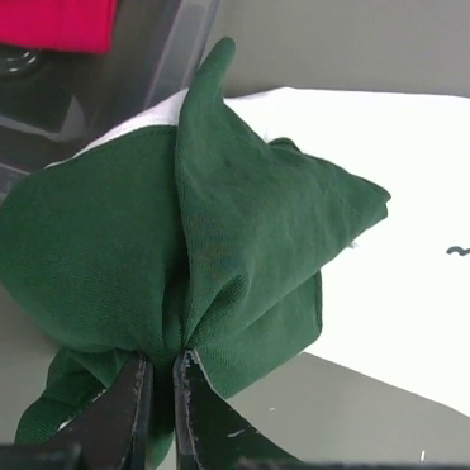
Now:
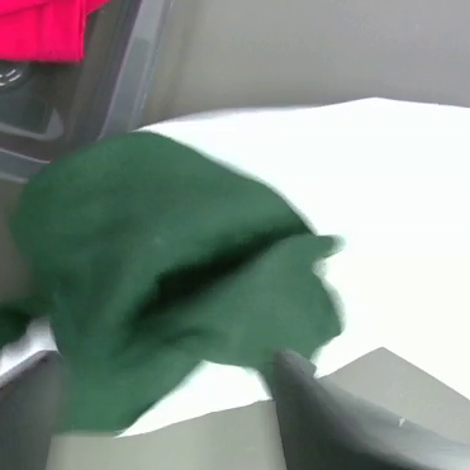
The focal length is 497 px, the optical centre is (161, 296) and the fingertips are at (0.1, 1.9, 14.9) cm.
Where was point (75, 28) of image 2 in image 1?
[102, 14]
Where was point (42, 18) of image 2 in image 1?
out of view
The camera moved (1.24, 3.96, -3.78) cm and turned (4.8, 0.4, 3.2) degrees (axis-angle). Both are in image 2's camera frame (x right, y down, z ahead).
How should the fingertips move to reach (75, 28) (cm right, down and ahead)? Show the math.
Same point in image 1: (102, 14)
Lens distortion: small
With the camera's turn undone = (102, 14) rotated by (-4.8, -0.4, -3.2) degrees = (87, 70)
Parallax in y = 70 - 28 = 42 px
Pixels from centre = 70 - 296 = -226 px
Depth = (focal length * move down - pixels from centre * move ahead) / parallax = (497 * 3.96 - (-226) * (-3.78)) / 42 = (1968.12 - 854.28) / 42 = 1113.84 / 42 = 26.5 cm
Right of the camera = (x - centre x) * depth / focal length = (75 - 161) * 26.5 / 497 = -4.6 cm
Down from the camera = (y - centre y) * depth / focal length = (28 - 296) * 26.5 / 497 = -14.3 cm
From the fingertips = (right, down, depth) - fingertips = (-4.6, -14.3, 26.5) - (0.1, 1.9, 14.9) = (-4.7, -16.2, 11.6) cm
Would the fingertips close on that exact spot? no
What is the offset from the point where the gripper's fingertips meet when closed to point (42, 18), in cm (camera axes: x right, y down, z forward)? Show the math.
Same point in image 1: out of view, so can't triangulate
Depth by eye ~ 26.1 cm
Right of the camera ~ -6.3 cm
Down from the camera ~ -14.8 cm
From the fingertips = (right, down, depth) - fingertips = (-6.3, -14.8, 26.1) - (0.1, 1.9, 14.9) = (-6.4, -16.7, 11.2) cm
Would the fingertips close on that exact spot? no
